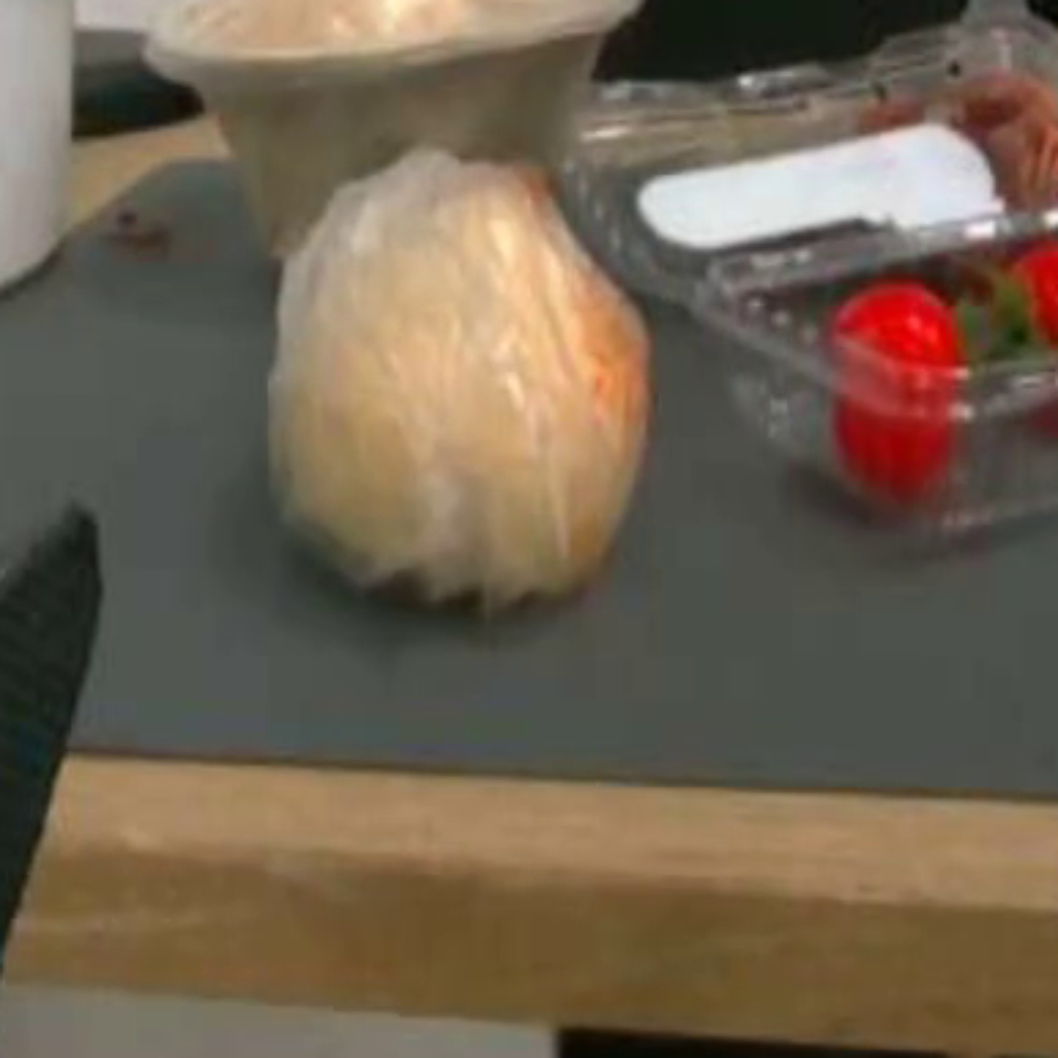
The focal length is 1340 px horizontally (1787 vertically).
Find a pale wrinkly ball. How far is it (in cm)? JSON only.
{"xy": [463, 362], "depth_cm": 24.4}
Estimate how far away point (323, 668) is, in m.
0.244
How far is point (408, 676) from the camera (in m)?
0.242
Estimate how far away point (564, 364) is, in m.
0.257
